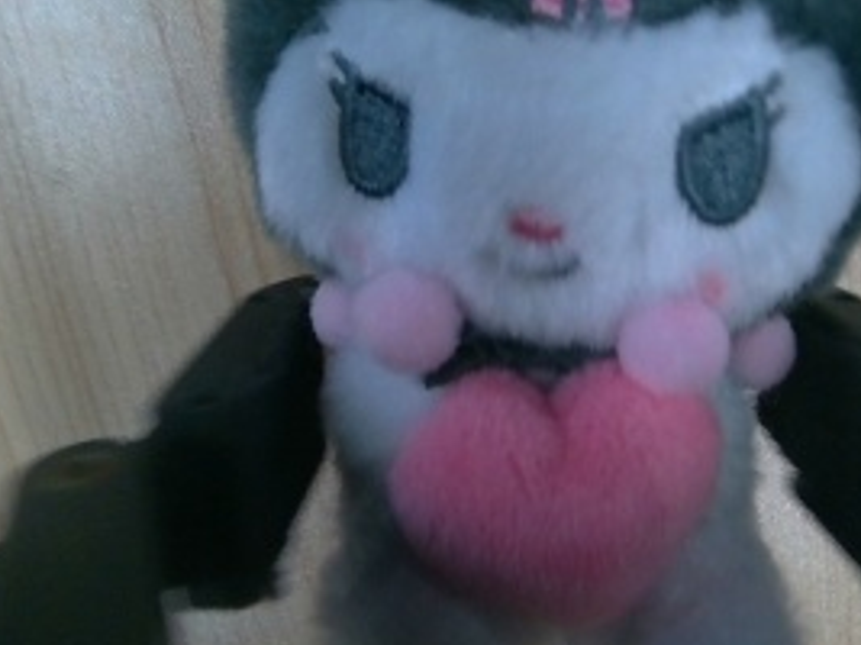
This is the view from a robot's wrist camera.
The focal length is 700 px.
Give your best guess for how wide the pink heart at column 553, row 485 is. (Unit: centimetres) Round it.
~2 cm
